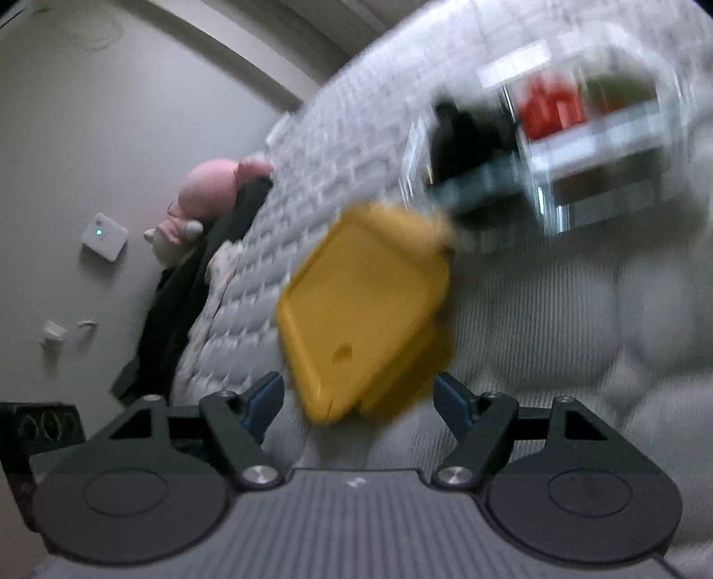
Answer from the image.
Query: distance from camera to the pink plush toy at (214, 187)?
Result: 896 millimetres
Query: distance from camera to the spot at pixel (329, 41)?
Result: 1665 millimetres
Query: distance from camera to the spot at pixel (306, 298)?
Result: 305 millimetres
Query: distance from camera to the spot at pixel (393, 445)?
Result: 177 millimetres
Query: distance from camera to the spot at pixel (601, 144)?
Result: 105 millimetres
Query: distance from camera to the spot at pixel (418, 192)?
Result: 198 millimetres
